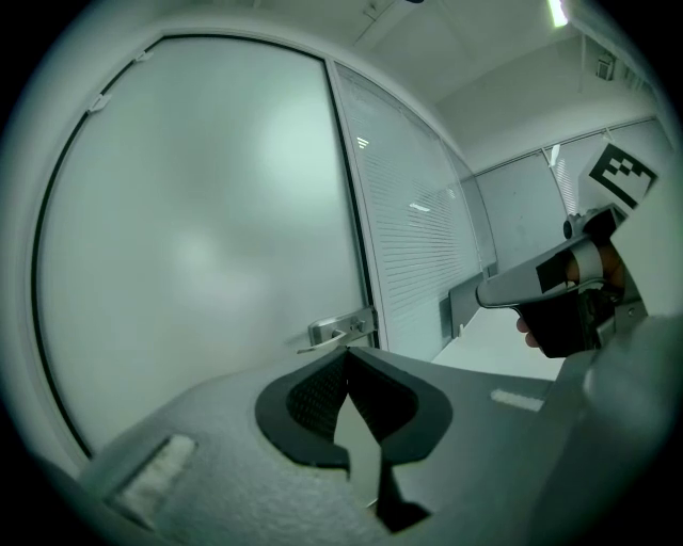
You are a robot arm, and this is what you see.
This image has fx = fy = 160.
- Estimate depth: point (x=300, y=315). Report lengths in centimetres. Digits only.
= 33.4
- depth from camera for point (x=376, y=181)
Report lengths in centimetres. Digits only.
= 51.5
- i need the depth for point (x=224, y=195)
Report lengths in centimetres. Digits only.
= 27.0
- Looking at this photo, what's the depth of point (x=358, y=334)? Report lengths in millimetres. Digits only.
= 378
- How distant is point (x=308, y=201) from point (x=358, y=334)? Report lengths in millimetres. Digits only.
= 353
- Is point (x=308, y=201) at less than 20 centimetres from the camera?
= No.
